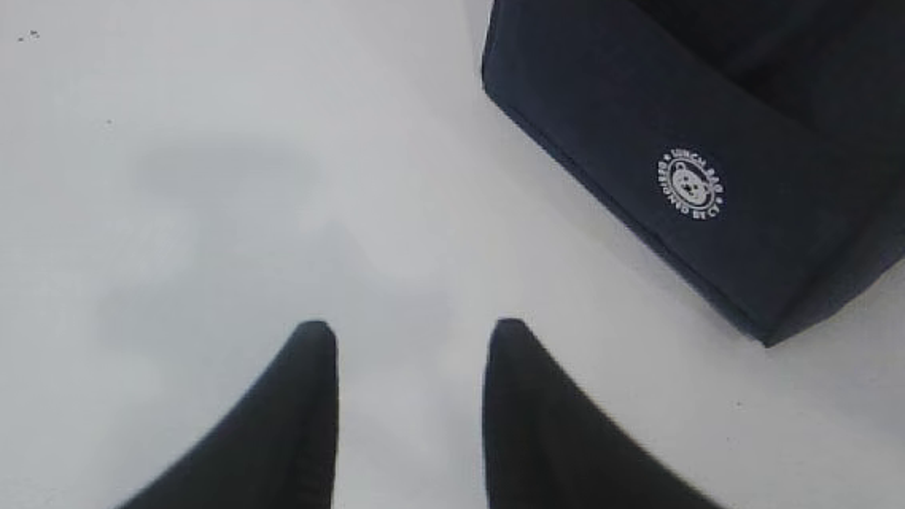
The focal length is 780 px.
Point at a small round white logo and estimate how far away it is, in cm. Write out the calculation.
Pixel: (695, 180)
Edge pixels: (662, 156), (718, 212)
Span in the image = sqrt((718 - 662)^2 + (212 - 156)^2) = 79 px
Actual span: about 2.4 cm
Depth = focal length * actual span / span in the image = 780 * 2.4 / 79 = 23.7 cm
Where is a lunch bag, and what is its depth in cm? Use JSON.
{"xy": [716, 53], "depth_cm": 22.4}
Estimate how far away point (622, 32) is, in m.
0.241
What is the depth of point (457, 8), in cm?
37.1
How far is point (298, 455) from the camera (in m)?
0.084
